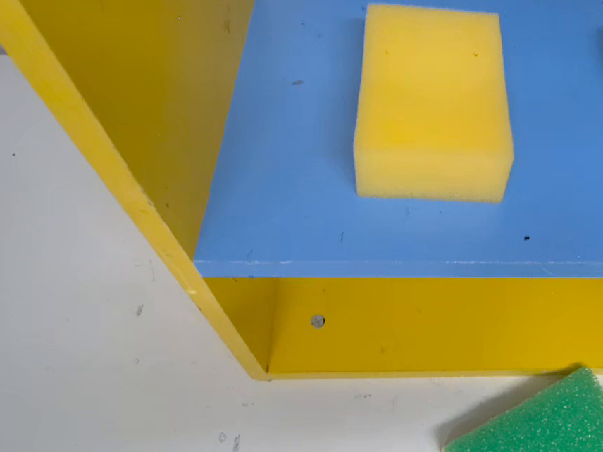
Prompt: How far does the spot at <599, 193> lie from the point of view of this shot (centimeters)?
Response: 21.0 cm

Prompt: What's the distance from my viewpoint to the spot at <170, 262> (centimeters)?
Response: 23.0 cm

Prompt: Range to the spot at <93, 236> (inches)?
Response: 17.2 in

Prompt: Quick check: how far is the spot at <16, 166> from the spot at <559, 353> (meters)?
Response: 0.470 m

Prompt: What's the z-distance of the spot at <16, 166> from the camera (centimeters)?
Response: 49.4 cm

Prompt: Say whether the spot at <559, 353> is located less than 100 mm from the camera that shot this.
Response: no

